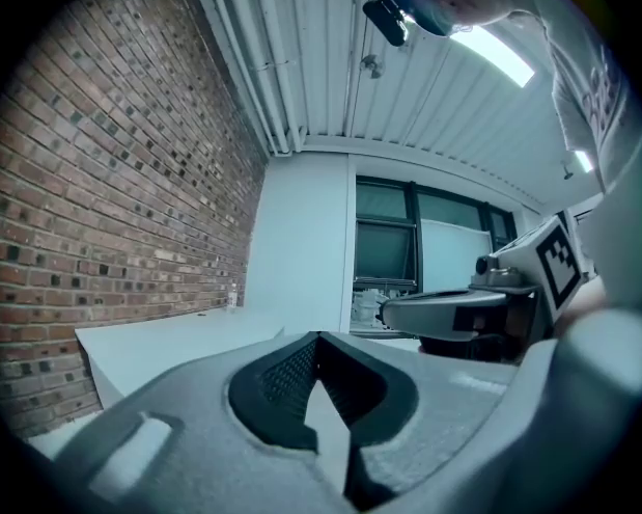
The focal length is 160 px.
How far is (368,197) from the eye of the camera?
2172 millimetres

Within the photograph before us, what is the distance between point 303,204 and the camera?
68.15 inches

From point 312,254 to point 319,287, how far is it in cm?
34.2

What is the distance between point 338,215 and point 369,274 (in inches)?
33.49

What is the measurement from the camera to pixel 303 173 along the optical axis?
71.06 inches

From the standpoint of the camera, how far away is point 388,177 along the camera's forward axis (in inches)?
82.15

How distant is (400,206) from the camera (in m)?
2.155

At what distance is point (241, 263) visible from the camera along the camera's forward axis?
4.902 feet

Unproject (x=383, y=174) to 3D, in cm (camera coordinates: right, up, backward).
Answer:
(91.6, 120.5, -206.2)

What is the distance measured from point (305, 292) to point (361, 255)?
888 millimetres

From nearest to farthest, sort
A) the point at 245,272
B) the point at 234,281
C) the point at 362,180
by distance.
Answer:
the point at 234,281, the point at 245,272, the point at 362,180

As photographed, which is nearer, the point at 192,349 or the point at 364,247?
the point at 192,349

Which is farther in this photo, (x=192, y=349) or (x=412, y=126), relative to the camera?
(x=412, y=126)

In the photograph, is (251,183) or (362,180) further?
(362,180)

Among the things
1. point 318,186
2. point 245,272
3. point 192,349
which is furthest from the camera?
point 318,186

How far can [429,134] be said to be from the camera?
4.775ft

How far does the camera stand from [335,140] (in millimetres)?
1771

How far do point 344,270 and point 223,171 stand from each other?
1418 mm

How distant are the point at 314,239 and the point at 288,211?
449 mm

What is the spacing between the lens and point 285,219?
1700 mm

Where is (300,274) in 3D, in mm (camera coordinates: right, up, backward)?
(-214, -182, -1595)

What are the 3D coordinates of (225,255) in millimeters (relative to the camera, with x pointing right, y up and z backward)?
(-816, 8, -1220)

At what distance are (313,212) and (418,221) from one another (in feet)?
4.776
